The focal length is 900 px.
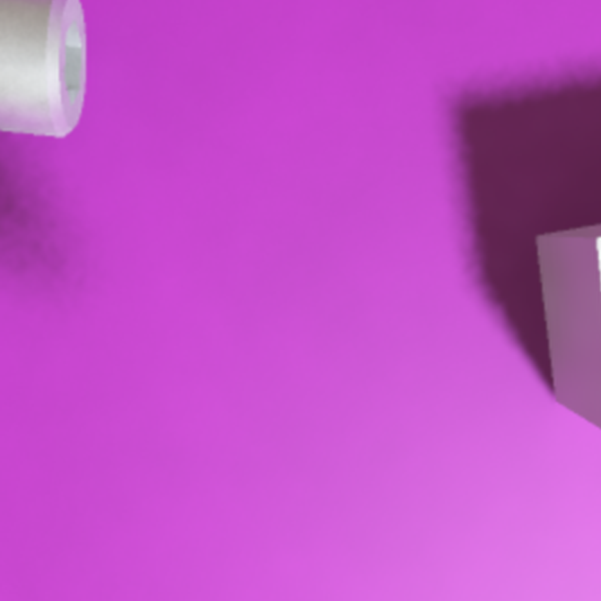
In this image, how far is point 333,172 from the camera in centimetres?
22.1

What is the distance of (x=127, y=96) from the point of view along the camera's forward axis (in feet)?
0.71

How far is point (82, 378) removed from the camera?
22.3cm

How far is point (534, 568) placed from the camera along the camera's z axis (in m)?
0.23

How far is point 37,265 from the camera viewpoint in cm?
22.0

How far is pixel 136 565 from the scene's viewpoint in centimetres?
22.7

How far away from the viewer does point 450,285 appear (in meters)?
0.22
